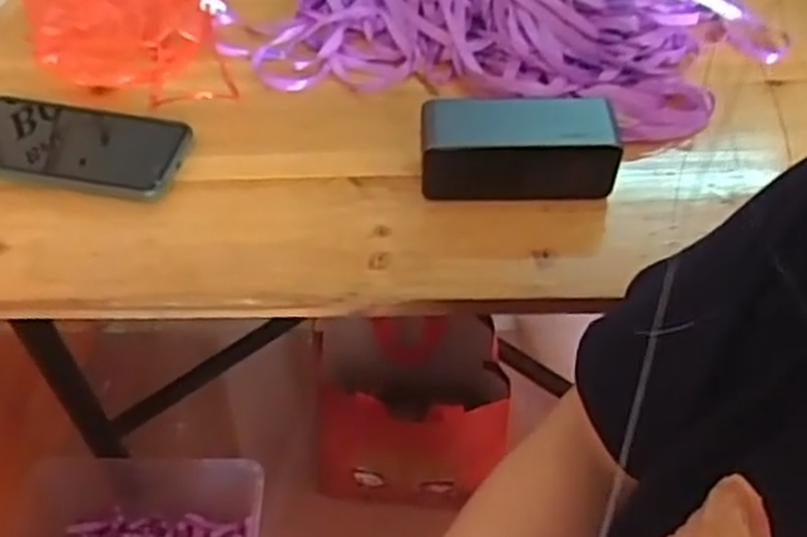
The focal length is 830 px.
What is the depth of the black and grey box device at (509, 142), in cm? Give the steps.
Edges: (421, 149), (622, 149)
Actual span ≈ 13.6 cm
Span in pixels = 622 − 421 = 201 px
Depth = focal length × actual span / span in pixels = 830 × 13.6 / 201 = 56.2 cm
